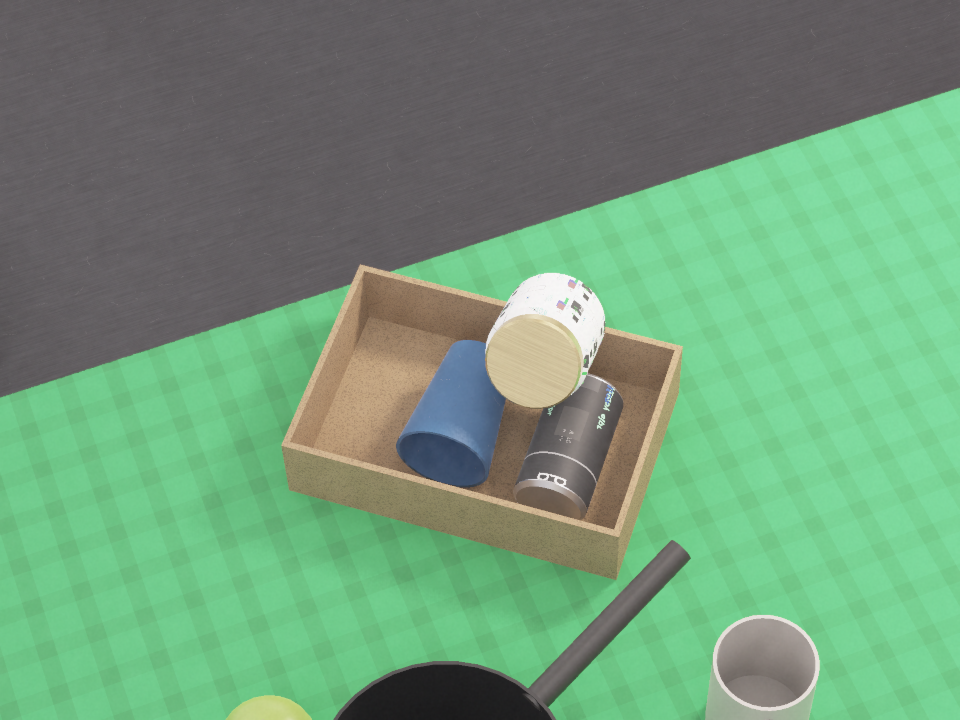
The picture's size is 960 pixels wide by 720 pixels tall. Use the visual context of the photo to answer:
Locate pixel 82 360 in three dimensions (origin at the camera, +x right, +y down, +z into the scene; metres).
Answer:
(-0.550, 0.001, 3.283)

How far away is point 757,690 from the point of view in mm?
1966

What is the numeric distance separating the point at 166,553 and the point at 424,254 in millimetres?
1367

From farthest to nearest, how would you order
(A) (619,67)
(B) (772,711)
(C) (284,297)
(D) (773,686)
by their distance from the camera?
1. (A) (619,67)
2. (C) (284,297)
3. (D) (773,686)
4. (B) (772,711)

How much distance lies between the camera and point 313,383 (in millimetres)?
2060

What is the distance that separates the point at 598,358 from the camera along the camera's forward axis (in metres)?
2.12

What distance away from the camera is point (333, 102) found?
353.0 cm

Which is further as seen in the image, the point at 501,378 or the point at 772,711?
the point at 501,378

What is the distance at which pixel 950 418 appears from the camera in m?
2.11

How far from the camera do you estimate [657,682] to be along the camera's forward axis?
6.485ft

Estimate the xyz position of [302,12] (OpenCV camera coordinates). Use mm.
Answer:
(-272, -532, 3631)

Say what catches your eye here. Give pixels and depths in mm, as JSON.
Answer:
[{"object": "can", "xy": [570, 450], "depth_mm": 2025}]

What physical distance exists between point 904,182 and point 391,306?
1.676ft

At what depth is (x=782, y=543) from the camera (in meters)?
2.05

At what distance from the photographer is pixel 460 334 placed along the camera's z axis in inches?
85.07

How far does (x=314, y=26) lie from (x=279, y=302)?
0.51 metres

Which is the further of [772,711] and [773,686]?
[773,686]

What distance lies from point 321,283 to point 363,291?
1210 millimetres
